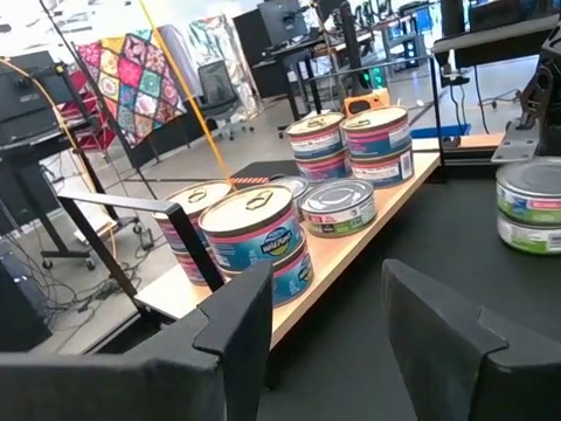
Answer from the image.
<question>Depth of the spot at (129, 61) minus depth of the spot at (556, 83), in centimeters? Reply in plain English.</question>
<answer>It's 493.6 centimeters farther away.</answer>
<question>I'm wondering how far the spot at (457, 349) is from the spot at (255, 26). Measure in centimeters. Reply in plain English.</question>
<answer>498.6 centimeters or so.</answer>
<question>From the camera, how far is the spot at (549, 177), in centimeters? Reply in plain English.</question>
<answer>34.9 centimeters, roughly.</answer>
